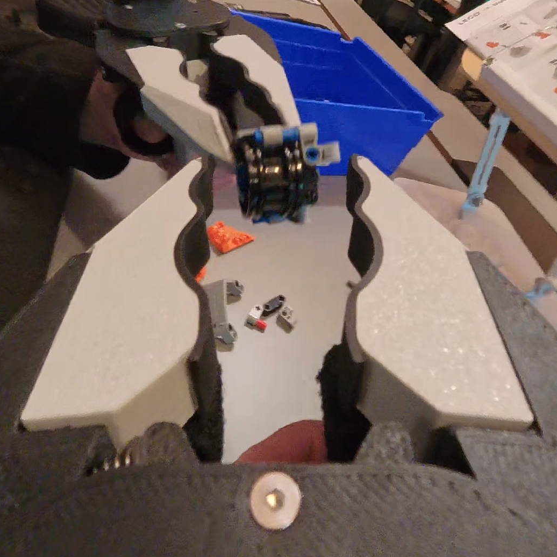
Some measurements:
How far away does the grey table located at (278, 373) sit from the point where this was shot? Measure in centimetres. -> 32.2 cm
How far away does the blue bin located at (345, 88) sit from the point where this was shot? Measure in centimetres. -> 61.0 cm
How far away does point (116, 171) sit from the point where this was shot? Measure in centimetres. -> 34.9 cm
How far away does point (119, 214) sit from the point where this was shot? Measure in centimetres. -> 36.5 cm
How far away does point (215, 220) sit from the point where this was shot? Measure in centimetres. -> 39.9 cm
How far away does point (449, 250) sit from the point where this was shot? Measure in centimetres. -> 9.3 cm
